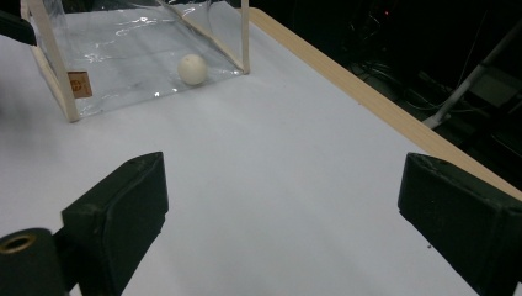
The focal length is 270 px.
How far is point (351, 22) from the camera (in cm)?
149.9
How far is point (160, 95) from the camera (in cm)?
35.3
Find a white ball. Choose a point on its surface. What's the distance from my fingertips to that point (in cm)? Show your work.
Where the fingertips would meet: at (281, 163), depth ~ 11.2 cm
White ball: at (192, 70), depth ~ 36.0 cm
Forward = object depth - fingertip depth = 36.0 - 11.2 = 24.8 cm
Right of the fingertips ~ -10.0 cm
Down from the fingertips ~ -11.0 cm
Straight-line distance = sqrt(forward**2 + right**2 + down**2) = sqrt(24.8**2 + (-10.0)**2 + (-11.0)**2) = 28.9 cm
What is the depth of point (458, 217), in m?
0.070
